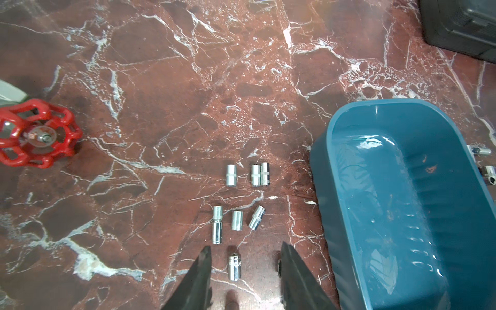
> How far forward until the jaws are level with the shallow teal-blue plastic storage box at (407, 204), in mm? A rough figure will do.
115 mm
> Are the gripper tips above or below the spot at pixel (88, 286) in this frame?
Above
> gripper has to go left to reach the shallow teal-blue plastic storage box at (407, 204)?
No
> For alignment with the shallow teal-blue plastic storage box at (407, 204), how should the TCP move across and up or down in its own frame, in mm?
Right: 213 mm, down: 73 mm
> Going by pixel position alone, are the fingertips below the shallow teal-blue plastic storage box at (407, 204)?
Yes
